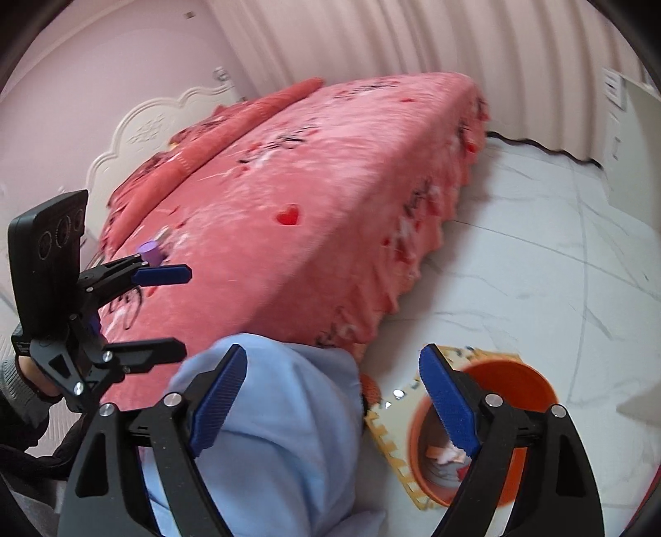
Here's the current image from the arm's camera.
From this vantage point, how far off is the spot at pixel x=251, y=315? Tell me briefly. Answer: Somewhere near 34.1 cm.
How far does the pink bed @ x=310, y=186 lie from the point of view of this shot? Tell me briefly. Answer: Looks like 42.9 cm.
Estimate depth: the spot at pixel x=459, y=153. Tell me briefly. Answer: About 73.9 cm.
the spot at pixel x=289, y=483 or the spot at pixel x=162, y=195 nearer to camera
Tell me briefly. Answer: The spot at pixel x=289, y=483 is closer.
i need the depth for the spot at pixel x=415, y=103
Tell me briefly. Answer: The camera is 58.5 cm from the spot at pixel x=415, y=103.
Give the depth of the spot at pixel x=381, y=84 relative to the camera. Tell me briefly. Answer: 89.4 cm or so.
